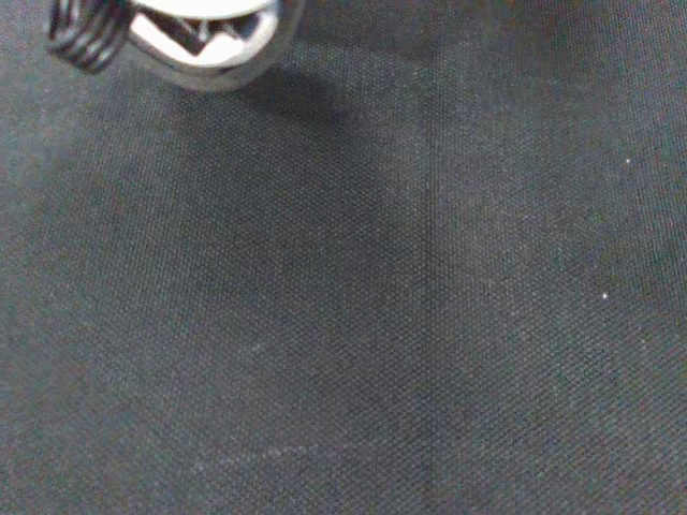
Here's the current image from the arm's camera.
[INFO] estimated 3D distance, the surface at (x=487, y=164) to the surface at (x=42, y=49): 9.6 centimetres
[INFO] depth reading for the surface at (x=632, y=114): 13.5 centimetres
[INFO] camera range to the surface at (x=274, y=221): 12.2 centimetres
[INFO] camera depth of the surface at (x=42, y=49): 13.9 centimetres
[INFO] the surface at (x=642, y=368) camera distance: 11.2 centimetres
